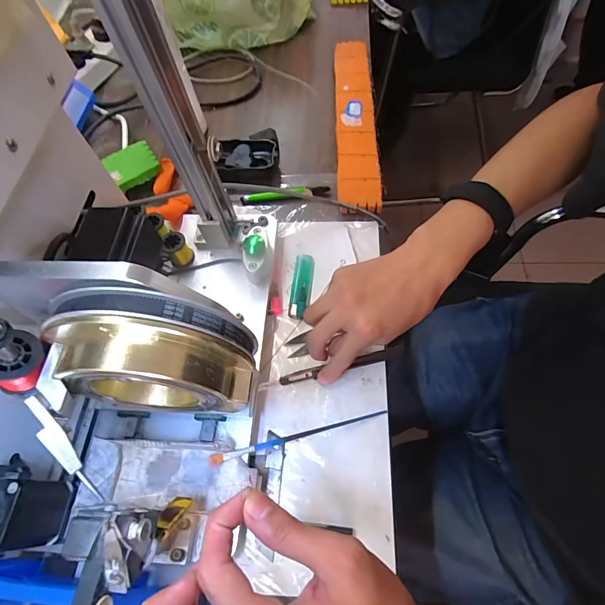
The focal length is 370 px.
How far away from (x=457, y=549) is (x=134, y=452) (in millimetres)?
344

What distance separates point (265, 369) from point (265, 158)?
11.78 inches

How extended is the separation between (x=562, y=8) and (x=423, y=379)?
83.2cm

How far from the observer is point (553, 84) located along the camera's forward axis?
4.479 feet

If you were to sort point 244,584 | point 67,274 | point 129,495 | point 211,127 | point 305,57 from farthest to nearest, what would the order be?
point 305,57 → point 211,127 → point 129,495 → point 67,274 → point 244,584

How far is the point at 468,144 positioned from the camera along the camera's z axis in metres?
1.22

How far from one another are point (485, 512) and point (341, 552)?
0.32 metres

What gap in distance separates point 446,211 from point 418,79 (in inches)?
30.95

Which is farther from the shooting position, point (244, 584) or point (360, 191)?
point (360, 191)

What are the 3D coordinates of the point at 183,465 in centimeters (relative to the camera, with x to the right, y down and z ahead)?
(-10.3, 14.2, 32.5)

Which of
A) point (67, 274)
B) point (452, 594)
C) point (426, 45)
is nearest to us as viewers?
point (67, 274)

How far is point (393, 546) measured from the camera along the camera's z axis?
0.991 ft

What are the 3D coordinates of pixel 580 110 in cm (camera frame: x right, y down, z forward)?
(25.4, -17.5, 33.4)

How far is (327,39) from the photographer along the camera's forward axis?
2.215ft

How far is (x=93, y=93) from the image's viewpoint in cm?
58.9

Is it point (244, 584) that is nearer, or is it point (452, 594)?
point (244, 584)

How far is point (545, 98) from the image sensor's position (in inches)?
53.37

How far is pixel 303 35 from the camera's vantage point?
0.67 m

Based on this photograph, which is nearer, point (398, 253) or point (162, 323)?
point (162, 323)

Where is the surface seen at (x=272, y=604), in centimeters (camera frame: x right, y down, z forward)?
(-1.4, 13.7, 16.7)

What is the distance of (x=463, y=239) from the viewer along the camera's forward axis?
12.64 inches

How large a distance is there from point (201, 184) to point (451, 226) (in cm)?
23.5

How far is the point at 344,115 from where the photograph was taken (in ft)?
1.74
